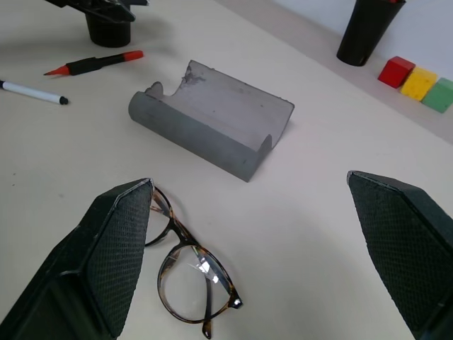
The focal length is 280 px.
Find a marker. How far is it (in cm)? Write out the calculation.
Pixel: (92, 64)
Endpoints: (49, 75), (142, 51)
Apparent span = √((142 − 49)² + (75 − 51)²) = 96 px
Actual span ≈ 12.8 cm
Depth = focal length × actual span / apparent span = 280 × 12.8 / 96 = 37.3 cm
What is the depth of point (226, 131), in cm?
32.2
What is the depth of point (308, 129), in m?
0.356
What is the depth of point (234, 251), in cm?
22.1
